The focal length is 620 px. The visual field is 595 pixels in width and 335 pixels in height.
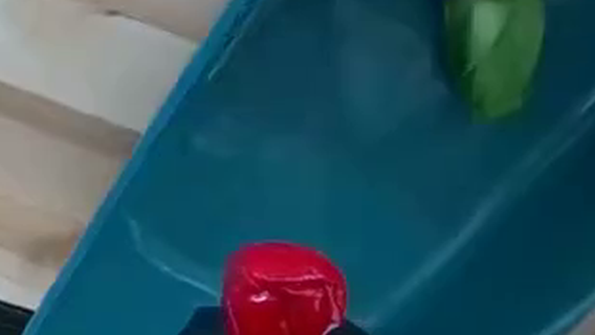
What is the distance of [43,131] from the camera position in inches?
8.11

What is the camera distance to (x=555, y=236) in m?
0.22

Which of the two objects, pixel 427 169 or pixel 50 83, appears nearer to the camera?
pixel 50 83

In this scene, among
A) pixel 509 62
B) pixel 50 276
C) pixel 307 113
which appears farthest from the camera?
pixel 50 276

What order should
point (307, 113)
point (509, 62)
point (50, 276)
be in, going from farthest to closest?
point (50, 276), point (307, 113), point (509, 62)

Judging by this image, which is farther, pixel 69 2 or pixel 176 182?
pixel 176 182

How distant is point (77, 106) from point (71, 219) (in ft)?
0.15

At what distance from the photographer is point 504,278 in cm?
22.6

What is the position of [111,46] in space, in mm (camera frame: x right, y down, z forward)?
(-59, -38, 195)

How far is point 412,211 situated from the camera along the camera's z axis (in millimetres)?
230

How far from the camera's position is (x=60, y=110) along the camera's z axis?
0.666ft

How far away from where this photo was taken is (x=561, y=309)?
0.20 metres

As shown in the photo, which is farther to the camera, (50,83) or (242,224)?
(242,224)

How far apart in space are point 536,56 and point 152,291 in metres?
0.15

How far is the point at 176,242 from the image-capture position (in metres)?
0.23

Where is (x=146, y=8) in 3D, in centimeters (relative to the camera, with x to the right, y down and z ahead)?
(-4.7, -4.8, 19.1)

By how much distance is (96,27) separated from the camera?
0.630 feet

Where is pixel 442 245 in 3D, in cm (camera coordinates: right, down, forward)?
(5.4, 3.0, 24.0)

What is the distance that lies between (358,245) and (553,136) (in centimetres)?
7.5

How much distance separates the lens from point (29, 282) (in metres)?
0.23

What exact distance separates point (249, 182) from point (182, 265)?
0.145 ft
